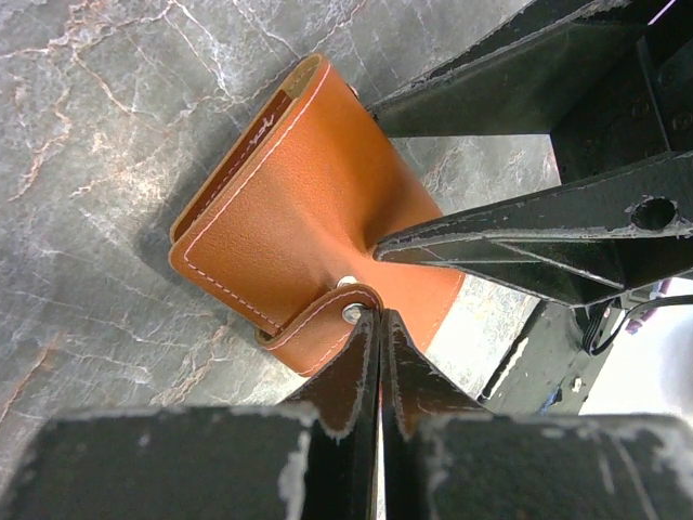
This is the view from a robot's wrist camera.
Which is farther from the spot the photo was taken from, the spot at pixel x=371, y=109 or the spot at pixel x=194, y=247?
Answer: the spot at pixel x=371, y=109
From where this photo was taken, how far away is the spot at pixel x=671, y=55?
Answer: 5.0 inches
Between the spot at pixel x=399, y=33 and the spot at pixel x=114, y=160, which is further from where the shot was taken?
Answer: the spot at pixel x=399, y=33
